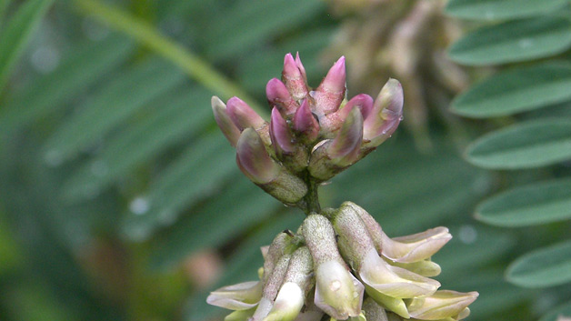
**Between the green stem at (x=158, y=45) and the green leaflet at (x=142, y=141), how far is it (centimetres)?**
About 1.6cm

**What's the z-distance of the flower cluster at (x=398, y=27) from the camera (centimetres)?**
About 20.2cm

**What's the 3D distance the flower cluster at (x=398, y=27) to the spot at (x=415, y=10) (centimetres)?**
About 0.4cm

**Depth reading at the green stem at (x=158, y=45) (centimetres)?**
About 20.5cm

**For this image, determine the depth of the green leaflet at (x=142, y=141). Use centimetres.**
About 20.5cm

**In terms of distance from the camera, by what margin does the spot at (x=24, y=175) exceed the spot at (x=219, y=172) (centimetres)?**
About 6.1cm

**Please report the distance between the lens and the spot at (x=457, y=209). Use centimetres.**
About 21.0cm

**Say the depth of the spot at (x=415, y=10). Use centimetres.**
About 20.1cm

